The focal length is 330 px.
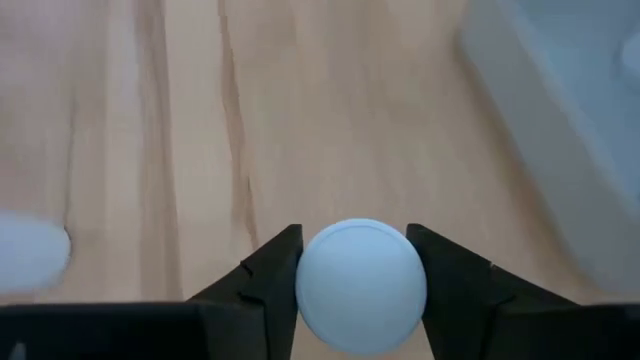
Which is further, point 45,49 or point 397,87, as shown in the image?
point 45,49

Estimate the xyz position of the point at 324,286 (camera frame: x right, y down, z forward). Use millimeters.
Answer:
(1, 27, 83)

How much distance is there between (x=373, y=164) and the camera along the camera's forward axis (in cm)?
18.6

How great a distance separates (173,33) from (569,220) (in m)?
0.269

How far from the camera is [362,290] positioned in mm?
83

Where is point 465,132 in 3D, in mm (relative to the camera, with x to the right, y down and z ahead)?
(83, -28, 185)

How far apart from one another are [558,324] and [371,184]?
13.9cm

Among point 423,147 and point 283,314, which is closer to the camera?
point 283,314

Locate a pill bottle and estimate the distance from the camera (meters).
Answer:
(361,285), 0.083 meters

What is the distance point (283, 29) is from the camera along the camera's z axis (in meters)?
0.221

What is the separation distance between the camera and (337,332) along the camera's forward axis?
81mm

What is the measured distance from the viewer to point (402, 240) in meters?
0.086

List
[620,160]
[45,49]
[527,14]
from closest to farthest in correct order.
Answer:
[620,160] → [527,14] → [45,49]

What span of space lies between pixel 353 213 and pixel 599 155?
0.356 ft

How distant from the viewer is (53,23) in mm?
247

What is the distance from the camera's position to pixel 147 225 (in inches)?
7.51

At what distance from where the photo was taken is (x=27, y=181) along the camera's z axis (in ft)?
0.686

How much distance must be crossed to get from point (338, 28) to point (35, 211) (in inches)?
8.94
